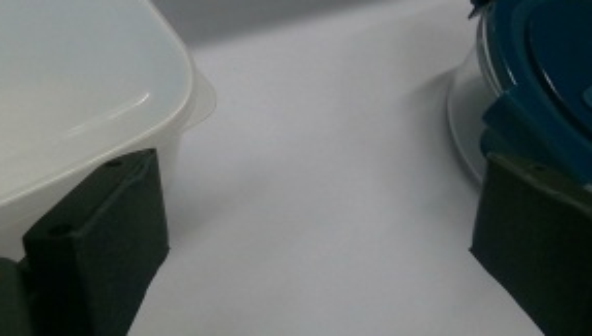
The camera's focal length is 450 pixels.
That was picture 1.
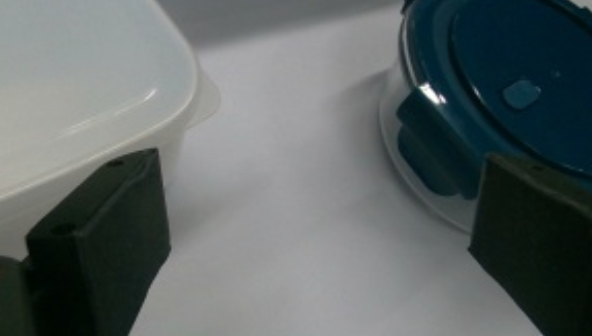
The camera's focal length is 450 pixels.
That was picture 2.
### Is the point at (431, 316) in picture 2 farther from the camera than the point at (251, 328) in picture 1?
yes

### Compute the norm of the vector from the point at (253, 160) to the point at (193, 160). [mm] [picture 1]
about 29 mm

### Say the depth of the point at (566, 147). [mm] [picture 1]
about 184 mm

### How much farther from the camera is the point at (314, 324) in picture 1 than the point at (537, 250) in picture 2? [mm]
97 mm

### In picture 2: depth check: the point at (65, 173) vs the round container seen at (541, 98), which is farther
the round container seen at (541, 98)

